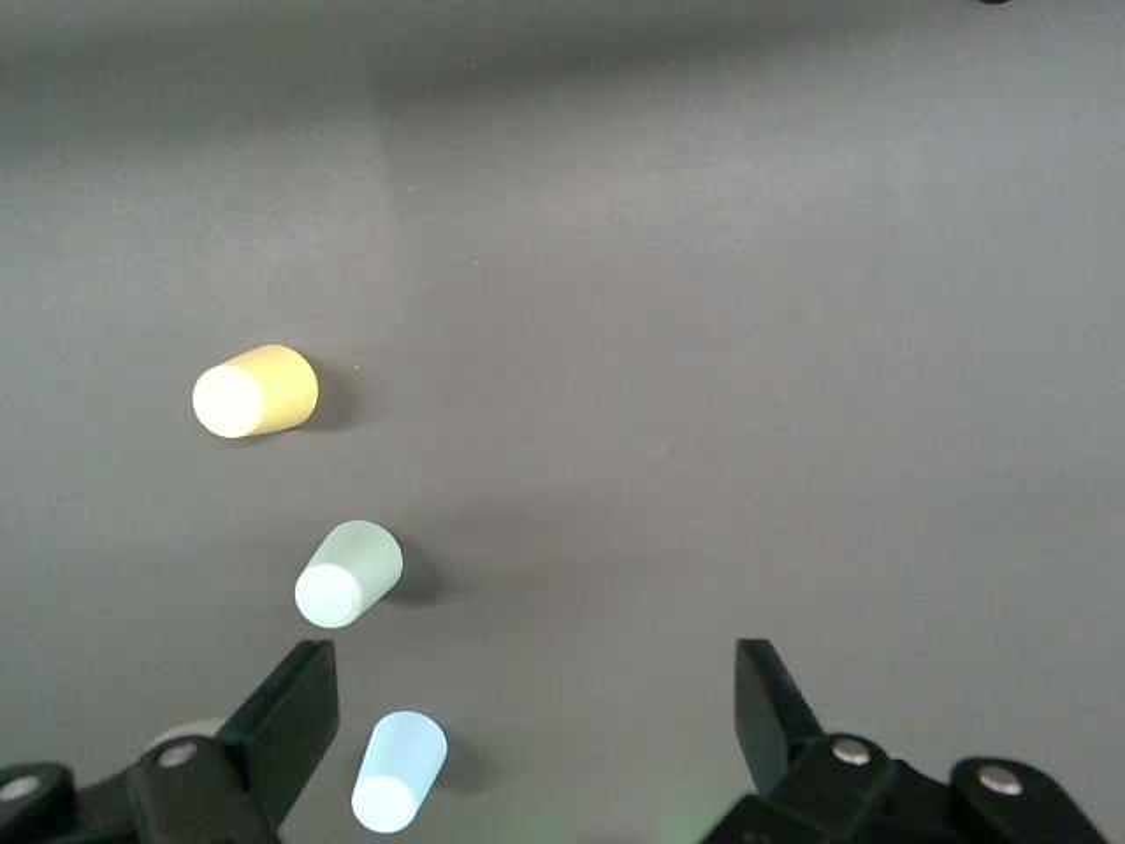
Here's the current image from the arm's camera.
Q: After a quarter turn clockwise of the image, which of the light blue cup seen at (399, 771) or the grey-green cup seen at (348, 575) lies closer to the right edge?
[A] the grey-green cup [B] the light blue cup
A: A
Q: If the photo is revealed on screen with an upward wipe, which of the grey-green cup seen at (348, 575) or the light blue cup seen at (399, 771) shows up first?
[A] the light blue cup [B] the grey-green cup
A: A
